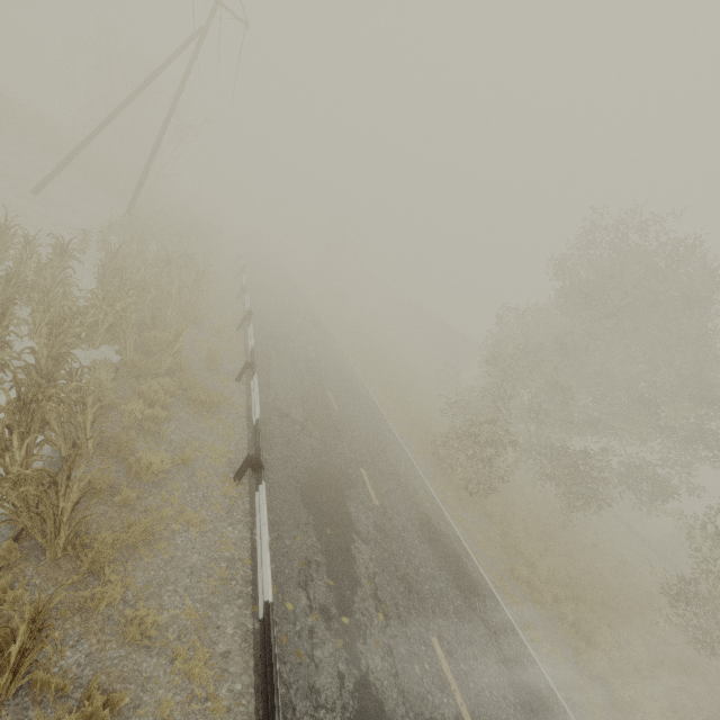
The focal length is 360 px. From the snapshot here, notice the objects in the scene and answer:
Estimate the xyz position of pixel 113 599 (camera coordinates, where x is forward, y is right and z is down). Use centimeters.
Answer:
(468, -321, 311)

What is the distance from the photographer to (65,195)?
20641mm

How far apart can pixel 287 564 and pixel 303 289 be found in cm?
3311

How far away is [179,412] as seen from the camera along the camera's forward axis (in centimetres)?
938

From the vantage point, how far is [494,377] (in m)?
18.2

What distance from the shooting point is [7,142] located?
22797mm

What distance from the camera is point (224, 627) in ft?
18.3

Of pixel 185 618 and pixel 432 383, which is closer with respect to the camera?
pixel 185 618

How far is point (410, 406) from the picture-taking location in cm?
2252

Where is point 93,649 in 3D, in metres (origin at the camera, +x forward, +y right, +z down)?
(4.49, -3.32, 3.61)

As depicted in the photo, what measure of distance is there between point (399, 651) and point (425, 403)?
18339mm

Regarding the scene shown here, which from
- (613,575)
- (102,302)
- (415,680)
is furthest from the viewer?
(613,575)

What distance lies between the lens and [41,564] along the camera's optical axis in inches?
196

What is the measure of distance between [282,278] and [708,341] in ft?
103

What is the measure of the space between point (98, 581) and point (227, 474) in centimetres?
325

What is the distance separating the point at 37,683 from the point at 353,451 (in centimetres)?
939

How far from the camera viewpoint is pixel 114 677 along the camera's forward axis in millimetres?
4379

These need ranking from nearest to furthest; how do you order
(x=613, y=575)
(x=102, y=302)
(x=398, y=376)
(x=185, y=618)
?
1. (x=185, y=618)
2. (x=102, y=302)
3. (x=613, y=575)
4. (x=398, y=376)

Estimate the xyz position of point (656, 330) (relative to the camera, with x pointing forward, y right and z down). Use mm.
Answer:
(16922, 13934, -1401)

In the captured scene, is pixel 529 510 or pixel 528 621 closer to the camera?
pixel 528 621

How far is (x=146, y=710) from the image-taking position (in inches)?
169

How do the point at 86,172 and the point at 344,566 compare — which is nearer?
the point at 344,566

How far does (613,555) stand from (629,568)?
2.88 feet
